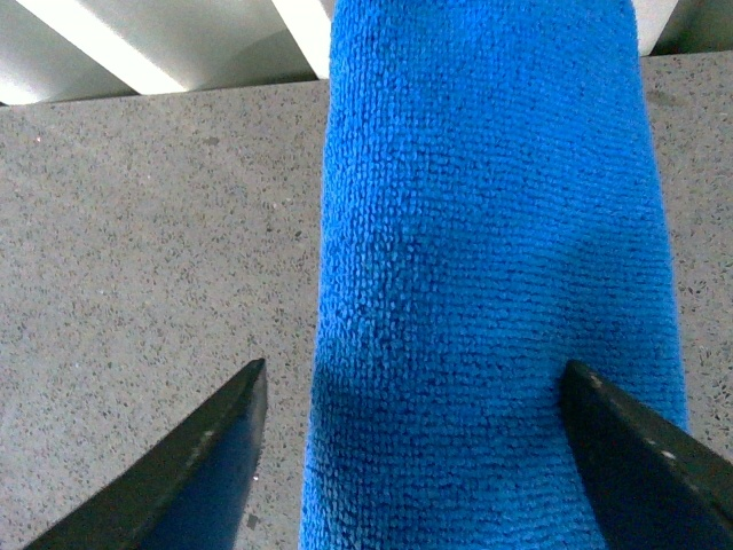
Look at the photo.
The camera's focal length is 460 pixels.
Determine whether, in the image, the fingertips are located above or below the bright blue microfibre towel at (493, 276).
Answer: In the image, the fingertips are below the bright blue microfibre towel at (493, 276).
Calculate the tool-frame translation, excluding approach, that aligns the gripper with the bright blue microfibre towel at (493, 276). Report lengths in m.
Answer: Go 0.018m right and 0.022m up.
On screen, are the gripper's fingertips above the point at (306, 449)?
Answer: Yes.
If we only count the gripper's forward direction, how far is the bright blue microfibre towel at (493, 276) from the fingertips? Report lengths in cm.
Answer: About 0.7cm along the axis.
